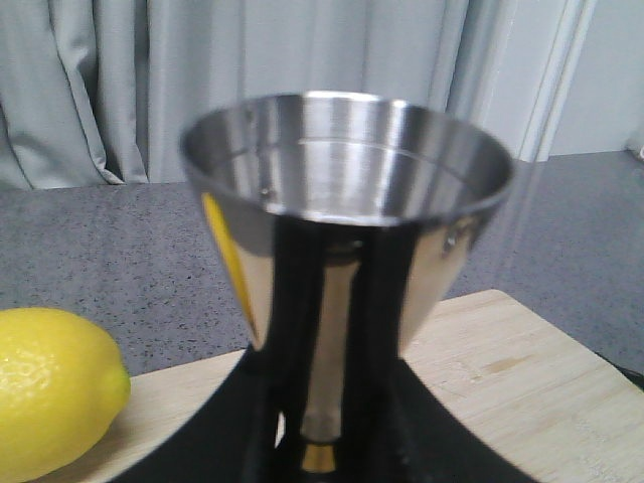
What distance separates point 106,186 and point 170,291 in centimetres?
22.0

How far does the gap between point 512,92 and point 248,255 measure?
0.849 m

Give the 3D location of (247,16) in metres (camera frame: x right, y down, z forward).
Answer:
(-0.087, -0.237, 0.577)

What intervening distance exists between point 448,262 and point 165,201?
491mm

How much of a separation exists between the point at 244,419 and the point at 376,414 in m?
0.023

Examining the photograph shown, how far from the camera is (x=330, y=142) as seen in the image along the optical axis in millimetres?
91

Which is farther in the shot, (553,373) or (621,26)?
(621,26)

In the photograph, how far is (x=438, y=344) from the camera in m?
0.323

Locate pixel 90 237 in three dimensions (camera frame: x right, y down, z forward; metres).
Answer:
(-0.200, 0.014, 0.429)

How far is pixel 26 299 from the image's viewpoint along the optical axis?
0.340m

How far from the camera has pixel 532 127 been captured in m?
0.867

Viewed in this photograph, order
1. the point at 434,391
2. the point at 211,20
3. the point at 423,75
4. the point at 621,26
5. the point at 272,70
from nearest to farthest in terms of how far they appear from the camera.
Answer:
the point at 434,391 → the point at 211,20 → the point at 272,70 → the point at 423,75 → the point at 621,26

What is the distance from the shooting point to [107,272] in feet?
1.260

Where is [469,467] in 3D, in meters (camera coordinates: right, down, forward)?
(0.018, 0.030, 0.061)

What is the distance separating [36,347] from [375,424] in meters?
0.154

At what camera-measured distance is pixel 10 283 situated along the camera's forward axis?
0.354m

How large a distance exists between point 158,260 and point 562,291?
358 millimetres

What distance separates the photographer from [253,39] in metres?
0.590

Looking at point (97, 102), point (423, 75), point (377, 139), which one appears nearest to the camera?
point (377, 139)

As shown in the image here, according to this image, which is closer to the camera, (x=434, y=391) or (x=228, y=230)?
(x=228, y=230)

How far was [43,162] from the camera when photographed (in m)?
0.505

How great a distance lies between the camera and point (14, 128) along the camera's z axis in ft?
1.567

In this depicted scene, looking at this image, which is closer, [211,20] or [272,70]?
[211,20]
